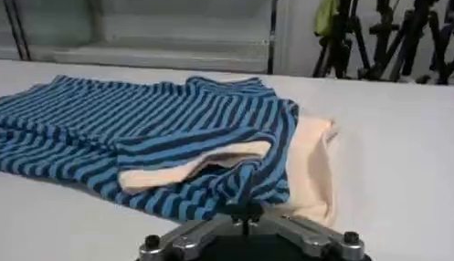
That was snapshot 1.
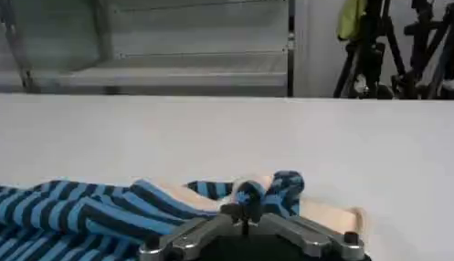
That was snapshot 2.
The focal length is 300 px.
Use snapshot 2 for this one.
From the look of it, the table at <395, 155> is 0.330 m from the camera.
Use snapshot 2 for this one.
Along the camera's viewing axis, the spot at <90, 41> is 1.418 m out.
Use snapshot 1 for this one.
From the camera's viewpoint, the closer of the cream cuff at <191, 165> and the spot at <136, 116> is the cream cuff at <191, 165>.
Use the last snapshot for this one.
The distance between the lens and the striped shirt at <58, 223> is 0.238 m.
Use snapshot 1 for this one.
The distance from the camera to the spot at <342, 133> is 0.395 m.
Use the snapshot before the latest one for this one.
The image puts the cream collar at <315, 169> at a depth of 0.304 m.
